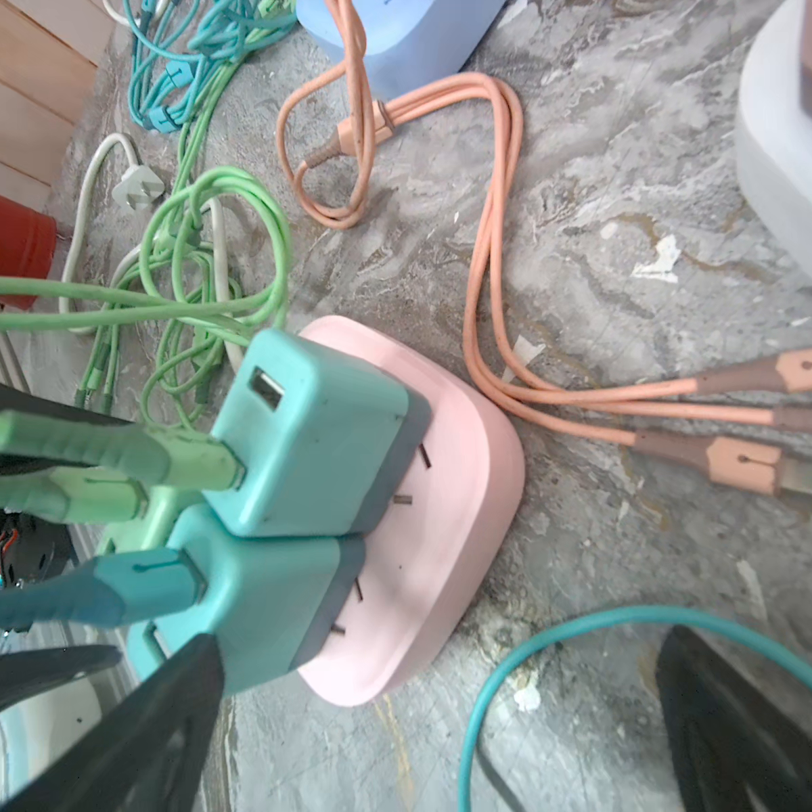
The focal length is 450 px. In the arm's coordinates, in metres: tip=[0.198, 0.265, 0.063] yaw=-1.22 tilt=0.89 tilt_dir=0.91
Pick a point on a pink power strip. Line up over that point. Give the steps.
Pink power strip: at (436, 539)
Going straight down, the gripper lands at: (519, 615)
Gap right in the picture ~ -0.008 m
Gap up in the picture ~ 0.021 m
Picture right, in the arm's axes = (cos(yaw), sin(yaw)) = (cos(-1.22), sin(-1.22)) = (0.344, -0.939)
Picture up, in the arm's axes = (-sin(yaw), cos(yaw)) = (0.939, 0.344)
Move = gap right * picture right + gap up * picture up = -0.008 * (0.344, -0.939) + 0.021 * (0.939, 0.344) = (0.017, 0.015) m
Goal = tip + move = (0.198, 0.265) + (0.017, 0.015) = (0.215, 0.280) m
Distance to move = sqrt(0.017**2 + 0.015**2) = 0.023 m
Lined up before the move (within 0.02 m)? 0.023 >= 0.02, so no
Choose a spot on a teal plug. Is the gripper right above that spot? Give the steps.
Teal plug: at (323, 424)
Going straight down, the gripper lands at: (519, 615)
Gap right in the picture ~ -0.013 m
Gap up in the picture ~ 0.044 m
Picture right, in the arm's axes = (cos(yaw), sin(yaw)) = (cos(-1.22), sin(-1.22)) = (0.344, -0.939)
Picture up, in the arm's axes = (-sin(yaw), cos(yaw)) = (0.939, 0.344)
Move = gap right * picture right + gap up * picture up = -0.013 * (0.344, -0.939) + 0.044 * (0.939, 0.344) = (0.037, 0.027) m
Goal = tip + move = (0.198, 0.265) + (0.037, 0.027) = (0.235, 0.292) m
Distance to move = sqrt(0.037**2 + 0.027**2) = 0.046 m
Lined up (within 0.02 m)? 0.046 >= 0.02, so no
